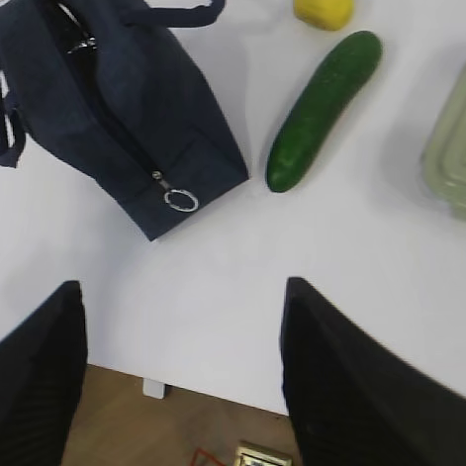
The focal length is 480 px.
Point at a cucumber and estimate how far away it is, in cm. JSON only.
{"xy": [350, 64], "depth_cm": 43.1}
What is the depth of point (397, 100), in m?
0.439
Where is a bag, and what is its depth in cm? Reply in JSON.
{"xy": [108, 92], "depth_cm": 35.7}
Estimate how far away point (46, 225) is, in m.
0.590
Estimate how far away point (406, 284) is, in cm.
36.9
